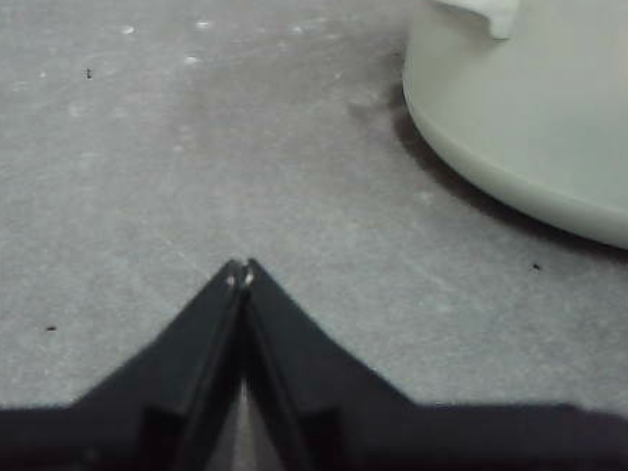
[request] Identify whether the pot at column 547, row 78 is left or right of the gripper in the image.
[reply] right
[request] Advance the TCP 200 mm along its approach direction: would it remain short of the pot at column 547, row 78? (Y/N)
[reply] N
